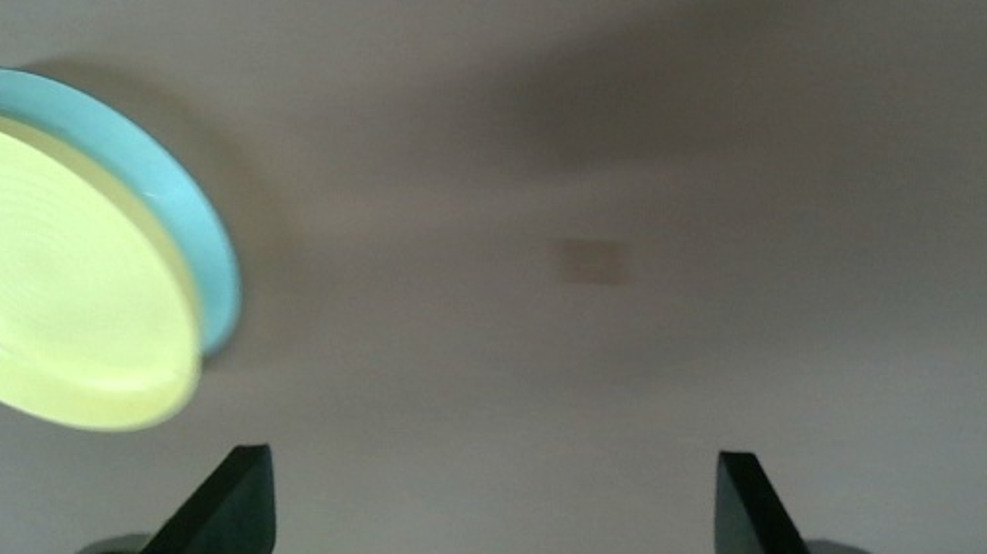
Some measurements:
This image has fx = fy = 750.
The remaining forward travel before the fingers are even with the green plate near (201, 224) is 18.6 cm.
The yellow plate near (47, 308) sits 32.4 cm from the gripper's fingertips.
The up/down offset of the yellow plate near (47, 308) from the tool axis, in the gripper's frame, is 2.4 cm down.
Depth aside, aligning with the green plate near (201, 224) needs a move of 14.8 cm left and 2.3 cm up.
